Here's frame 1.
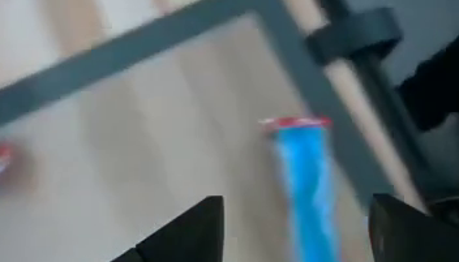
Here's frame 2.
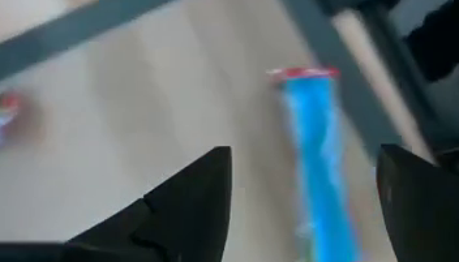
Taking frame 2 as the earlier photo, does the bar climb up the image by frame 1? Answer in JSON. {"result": "no"}
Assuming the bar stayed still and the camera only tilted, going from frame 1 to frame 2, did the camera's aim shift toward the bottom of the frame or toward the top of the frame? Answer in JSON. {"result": "toward the bottom of the frame"}
